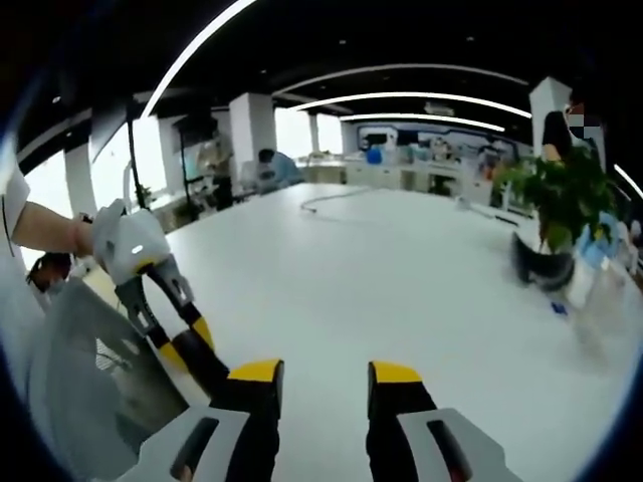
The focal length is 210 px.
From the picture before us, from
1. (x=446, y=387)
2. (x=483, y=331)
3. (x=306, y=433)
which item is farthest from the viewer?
(x=483, y=331)

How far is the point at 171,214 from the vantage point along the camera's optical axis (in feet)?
6.269

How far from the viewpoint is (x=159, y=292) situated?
0.347 m

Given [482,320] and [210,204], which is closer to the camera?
[482,320]

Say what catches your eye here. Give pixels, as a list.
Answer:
- potted plant (559, 217)

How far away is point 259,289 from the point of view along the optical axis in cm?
35.1

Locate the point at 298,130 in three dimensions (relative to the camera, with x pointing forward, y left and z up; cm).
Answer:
(416.9, 52.6, 291.3)

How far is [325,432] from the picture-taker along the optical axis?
0.147 meters

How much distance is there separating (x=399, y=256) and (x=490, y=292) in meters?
0.203

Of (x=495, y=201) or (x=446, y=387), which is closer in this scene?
(x=446, y=387)

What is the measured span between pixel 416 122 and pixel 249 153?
397.6 centimetres

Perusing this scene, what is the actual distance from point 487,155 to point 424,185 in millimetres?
1371

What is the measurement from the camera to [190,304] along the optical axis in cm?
21.8

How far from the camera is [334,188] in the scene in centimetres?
109.9

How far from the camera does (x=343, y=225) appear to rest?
59.5 cm

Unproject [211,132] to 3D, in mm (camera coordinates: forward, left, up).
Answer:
(1396, 940, 1078)

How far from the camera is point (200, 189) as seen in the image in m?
1.873

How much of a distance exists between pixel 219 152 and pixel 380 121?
169.92 inches
